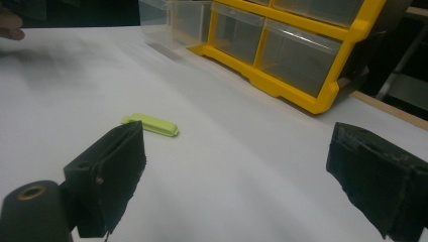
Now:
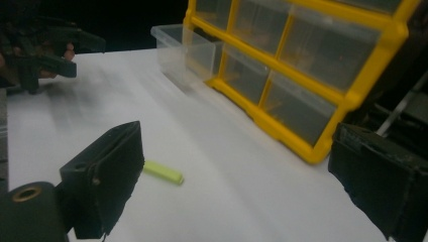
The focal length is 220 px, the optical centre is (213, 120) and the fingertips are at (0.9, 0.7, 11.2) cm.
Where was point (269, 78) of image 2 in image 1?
[264, 27]
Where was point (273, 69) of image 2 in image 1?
[267, 17]
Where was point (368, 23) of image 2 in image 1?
out of view
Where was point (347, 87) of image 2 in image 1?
[352, 18]
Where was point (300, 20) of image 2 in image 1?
out of view
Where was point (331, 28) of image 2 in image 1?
out of view
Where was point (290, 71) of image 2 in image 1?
[287, 15]
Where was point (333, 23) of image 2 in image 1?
out of view
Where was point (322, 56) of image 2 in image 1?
out of view
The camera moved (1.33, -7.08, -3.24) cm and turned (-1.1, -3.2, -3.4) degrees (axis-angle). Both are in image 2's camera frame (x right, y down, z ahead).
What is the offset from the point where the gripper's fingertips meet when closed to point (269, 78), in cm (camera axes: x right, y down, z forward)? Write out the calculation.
Match in image 1: (264, 27)
Lens distortion: small
Corrected for the turn = (264, 27) rotated by (1.1, 3.2, 3.4) degrees = (283, 24)
Disparity in y = 24 - 78 = -54 px
Pixels from centre = 24 - 120 = -96 px
Depth = (focal length * move down - pixels from centre * move ahead) / disparity = (220 * (-7.08) - (-96) * (-3.24)) / (-54) = (-1557.6 - 311.04) / (-54) = -1868.64 / (-54) = 34.6 cm
Right of the camera = (x - centre x) * depth / focal length = (269 - 213) * 34.6 / 220 = 8.8 cm
Down from the camera = (y - centre y) * depth / focal length = (78 - 120) * 34.6 / 220 = -6.6 cm
From the fingertips = (right, down, depth) - fingertips = (8.8, -6.6, 34.6) - (0.9, 0.7, 11.2) = (7.9, -7.3, 23.4) cm
Would the fingertips close on that exact spot? no
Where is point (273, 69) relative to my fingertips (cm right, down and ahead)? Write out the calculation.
Match in image 1: (267, 17)
Lens distortion: small
Corrected for the turn = (267, 17) rotated by (1.1, 3.2, 3.4) degrees = (287, 14)
Disparity in y = 14 - 69 = -55 px
Pixels from centre = 14 - 120 = -106 px
Depth = (focal length * move down - pixels from centre * move ahead) / disparity = (220 * (-7.08) - (-106) * (-3.24)) / (-55) = (-1557.6 - 343.44) / (-55) = -1901.04 / (-55) = 34.6 cm
Right of the camera = (x - centre x) * depth / focal length = (273 - 213) * 34.6 / 220 = 9.4 cm
Down from the camera = (y - centre y) * depth / focal length = (69 - 120) * 34.6 / 220 = -8.0 cm
From the fingertips = (right, down, depth) - fingertips = (9.4, -8.0, 34.6) - (0.9, 0.7, 11.2) = (8.5, -8.7, 23.4) cm
Would the fingertips close on that exact spot? no
